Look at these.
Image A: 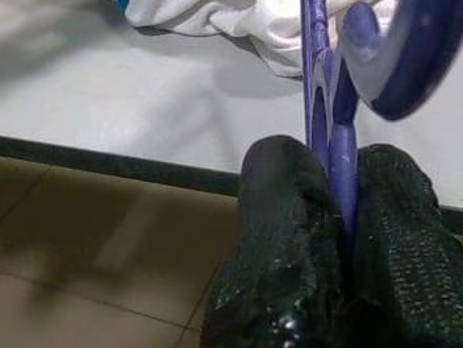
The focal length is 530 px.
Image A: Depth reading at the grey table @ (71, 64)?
33.7 cm
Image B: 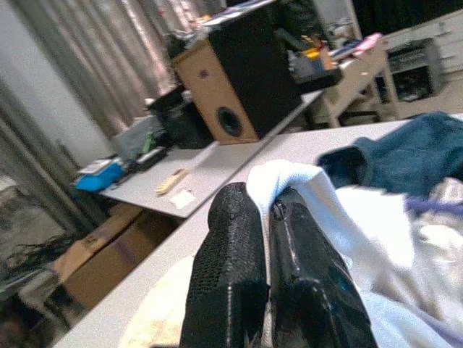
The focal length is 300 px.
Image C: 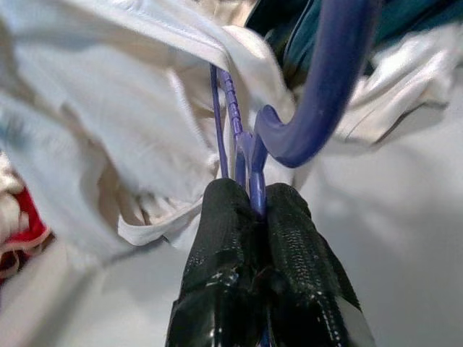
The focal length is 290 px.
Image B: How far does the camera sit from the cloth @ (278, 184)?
8.5 cm
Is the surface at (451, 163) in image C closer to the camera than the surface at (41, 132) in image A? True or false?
true
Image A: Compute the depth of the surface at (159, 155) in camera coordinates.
26.0 cm
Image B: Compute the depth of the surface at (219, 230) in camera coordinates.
7.0 cm
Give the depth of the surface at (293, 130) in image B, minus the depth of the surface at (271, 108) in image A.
73.5 cm
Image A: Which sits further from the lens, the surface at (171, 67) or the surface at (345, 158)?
the surface at (171, 67)
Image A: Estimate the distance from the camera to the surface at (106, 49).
34.1 cm
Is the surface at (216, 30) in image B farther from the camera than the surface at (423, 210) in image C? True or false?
true
